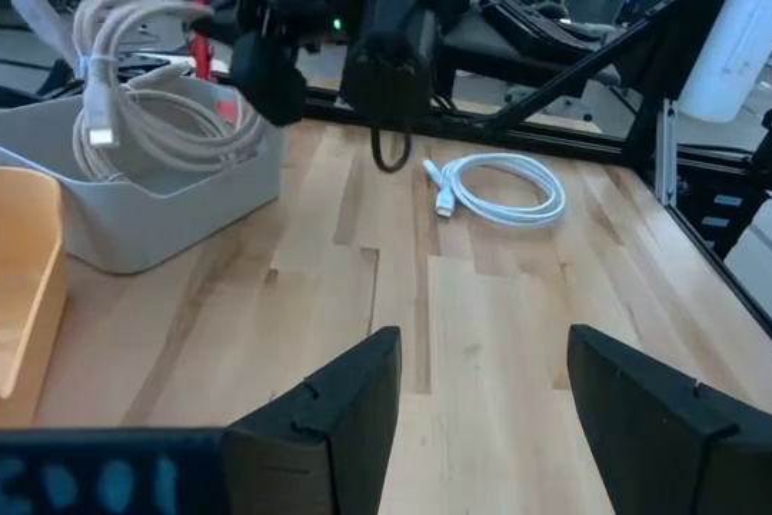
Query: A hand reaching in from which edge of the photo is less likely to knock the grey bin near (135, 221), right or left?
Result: right
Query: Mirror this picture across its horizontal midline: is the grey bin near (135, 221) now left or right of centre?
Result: left
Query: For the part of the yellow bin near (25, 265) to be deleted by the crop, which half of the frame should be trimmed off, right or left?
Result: left
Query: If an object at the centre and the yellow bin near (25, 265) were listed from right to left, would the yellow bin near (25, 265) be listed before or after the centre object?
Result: after
